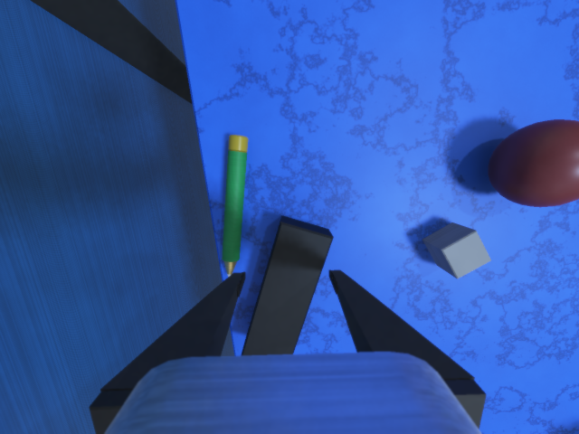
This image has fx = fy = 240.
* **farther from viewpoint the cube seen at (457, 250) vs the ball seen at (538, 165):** the cube
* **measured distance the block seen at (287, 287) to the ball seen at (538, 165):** 7 inches
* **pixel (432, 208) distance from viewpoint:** 8 inches
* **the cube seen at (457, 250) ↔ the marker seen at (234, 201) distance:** 7 inches
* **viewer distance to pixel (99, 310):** 11 inches
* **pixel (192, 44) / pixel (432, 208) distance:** 9 inches
